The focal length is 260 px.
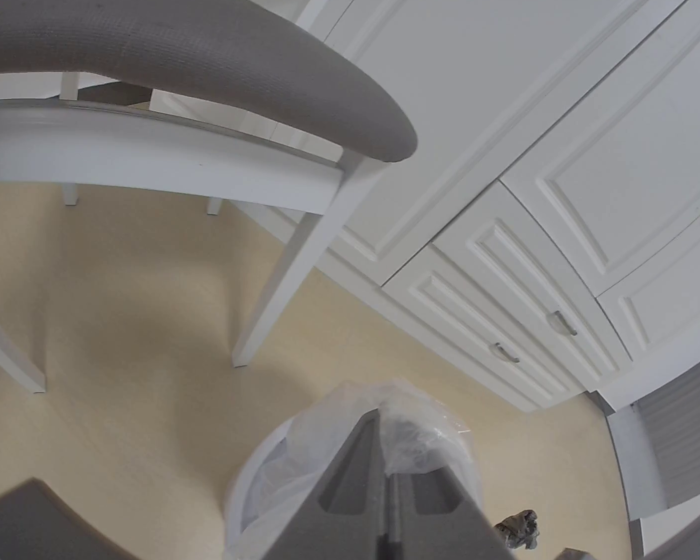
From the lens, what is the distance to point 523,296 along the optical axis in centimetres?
50.9

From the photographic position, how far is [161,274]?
43.8 cm

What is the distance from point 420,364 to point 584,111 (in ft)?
2.23

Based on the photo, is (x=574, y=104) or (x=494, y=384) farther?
(x=494, y=384)

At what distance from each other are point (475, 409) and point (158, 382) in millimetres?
782

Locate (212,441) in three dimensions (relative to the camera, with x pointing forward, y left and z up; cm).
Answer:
(33.0, 21.3, -23.8)

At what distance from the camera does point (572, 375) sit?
59.8cm

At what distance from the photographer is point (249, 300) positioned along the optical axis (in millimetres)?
517

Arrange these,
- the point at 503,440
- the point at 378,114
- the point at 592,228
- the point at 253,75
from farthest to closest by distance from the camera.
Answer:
the point at 503,440 > the point at 592,228 > the point at 378,114 > the point at 253,75

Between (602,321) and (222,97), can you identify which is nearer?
(222,97)

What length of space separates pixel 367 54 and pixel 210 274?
1.638 feet

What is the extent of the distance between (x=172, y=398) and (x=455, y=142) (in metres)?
0.62

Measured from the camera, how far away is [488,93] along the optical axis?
1.075ft

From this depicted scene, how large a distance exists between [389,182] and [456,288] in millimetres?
285

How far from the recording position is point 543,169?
14.22 inches

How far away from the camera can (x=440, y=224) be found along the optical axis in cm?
49.3

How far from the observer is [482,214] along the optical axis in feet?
1.45

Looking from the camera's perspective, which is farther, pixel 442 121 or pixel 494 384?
pixel 494 384

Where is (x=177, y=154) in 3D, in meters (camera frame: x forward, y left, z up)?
(0.115, 0.091, 0.064)

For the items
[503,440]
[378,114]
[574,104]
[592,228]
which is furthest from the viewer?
[503,440]

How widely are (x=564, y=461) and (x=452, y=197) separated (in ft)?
4.07

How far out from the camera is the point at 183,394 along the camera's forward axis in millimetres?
349

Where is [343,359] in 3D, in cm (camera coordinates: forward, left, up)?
(55.3, 1.6, -17.3)
